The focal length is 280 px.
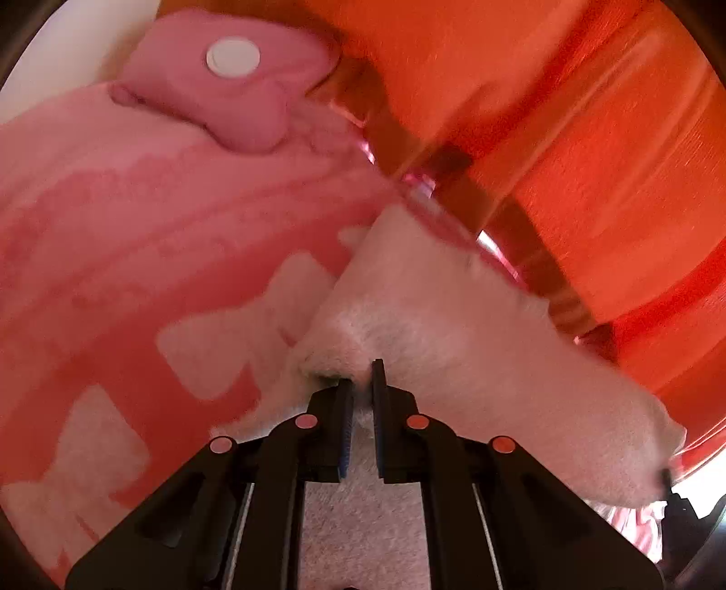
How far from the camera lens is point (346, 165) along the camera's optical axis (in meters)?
0.28

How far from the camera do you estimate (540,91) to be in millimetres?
173

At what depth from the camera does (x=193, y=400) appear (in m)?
0.10

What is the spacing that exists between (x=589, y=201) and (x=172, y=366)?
0.38 meters

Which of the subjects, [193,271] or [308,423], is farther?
[193,271]

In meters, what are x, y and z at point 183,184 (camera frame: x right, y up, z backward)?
(-0.127, 0.080, -0.156)

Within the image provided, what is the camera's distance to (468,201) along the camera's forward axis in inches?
11.87

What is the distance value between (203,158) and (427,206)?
259mm

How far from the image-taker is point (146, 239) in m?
0.12

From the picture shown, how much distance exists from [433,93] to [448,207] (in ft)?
0.49

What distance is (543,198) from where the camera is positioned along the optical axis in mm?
249

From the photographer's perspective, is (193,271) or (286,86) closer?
(193,271)

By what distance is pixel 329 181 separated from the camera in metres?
0.25

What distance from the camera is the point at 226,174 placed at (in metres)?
0.18

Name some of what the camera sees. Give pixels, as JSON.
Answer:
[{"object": "pale pink fluffy garment", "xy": [436, 327]}, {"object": "round white button", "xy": [234, 57]}]

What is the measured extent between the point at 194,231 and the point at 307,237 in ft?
0.27

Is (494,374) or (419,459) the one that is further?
(494,374)

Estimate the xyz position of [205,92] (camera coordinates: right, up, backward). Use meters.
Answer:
(-0.142, 0.185, -0.170)
